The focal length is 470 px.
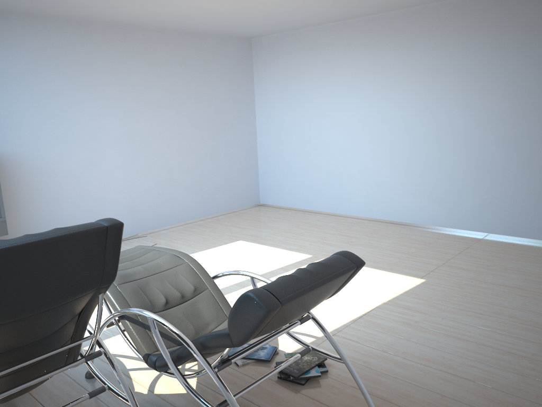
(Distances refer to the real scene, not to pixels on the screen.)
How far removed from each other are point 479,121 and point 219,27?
386 cm

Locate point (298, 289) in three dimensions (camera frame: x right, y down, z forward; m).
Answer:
(0.12, 0.37, 2.03)

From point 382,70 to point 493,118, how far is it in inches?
65.0

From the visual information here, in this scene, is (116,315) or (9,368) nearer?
(9,368)

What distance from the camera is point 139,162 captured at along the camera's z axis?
670 cm

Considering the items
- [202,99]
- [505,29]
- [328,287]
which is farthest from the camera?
[202,99]

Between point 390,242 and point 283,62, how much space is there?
359 cm

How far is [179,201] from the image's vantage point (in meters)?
7.28

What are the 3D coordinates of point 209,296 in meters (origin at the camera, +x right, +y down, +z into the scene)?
(-0.41, 0.62, 3.14)

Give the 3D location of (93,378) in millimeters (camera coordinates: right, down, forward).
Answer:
(-1179, 1158, 3116)

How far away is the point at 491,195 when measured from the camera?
5.87 m

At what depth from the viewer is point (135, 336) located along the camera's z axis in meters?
2.69

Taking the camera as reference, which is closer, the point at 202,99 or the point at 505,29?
the point at 505,29

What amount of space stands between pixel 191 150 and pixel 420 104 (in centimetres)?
346

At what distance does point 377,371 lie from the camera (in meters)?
3.04

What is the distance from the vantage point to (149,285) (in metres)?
3.03

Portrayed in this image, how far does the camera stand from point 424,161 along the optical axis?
6.39 metres

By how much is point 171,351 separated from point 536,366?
2305 millimetres

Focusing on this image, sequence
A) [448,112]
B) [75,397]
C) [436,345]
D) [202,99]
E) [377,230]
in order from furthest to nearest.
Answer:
1. [202,99]
2. [377,230]
3. [448,112]
4. [436,345]
5. [75,397]

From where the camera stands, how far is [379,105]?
22.0 feet

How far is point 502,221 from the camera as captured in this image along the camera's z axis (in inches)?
230

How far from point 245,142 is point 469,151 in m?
3.75
